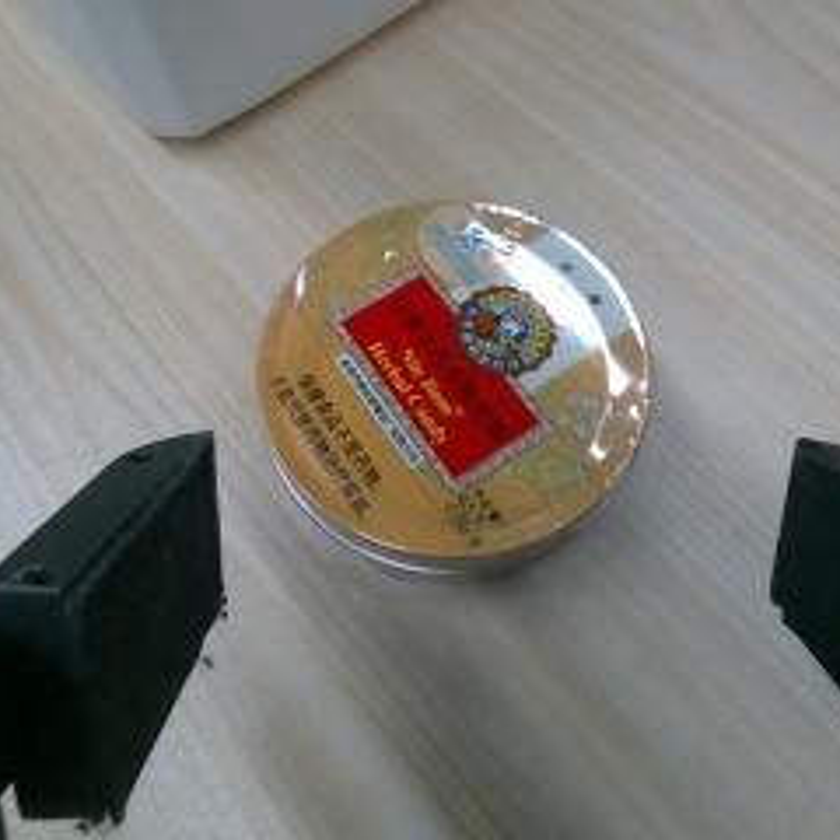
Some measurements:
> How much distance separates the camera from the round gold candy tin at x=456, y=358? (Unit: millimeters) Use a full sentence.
In camera coordinates, the round gold candy tin at x=456, y=358 has a depth of 137 mm.
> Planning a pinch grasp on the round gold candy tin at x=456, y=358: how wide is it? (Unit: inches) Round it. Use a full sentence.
The real-world width of the round gold candy tin at x=456, y=358 is close to 3 in.
